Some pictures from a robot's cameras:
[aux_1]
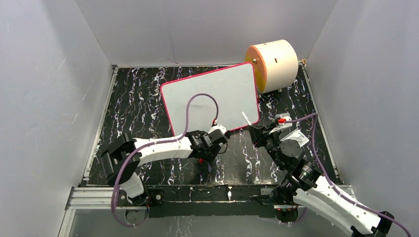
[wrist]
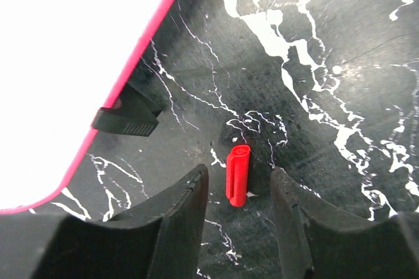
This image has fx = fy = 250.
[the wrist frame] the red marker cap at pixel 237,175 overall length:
42 mm
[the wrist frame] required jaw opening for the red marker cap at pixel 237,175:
14 mm
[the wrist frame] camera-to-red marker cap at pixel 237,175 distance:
160 mm
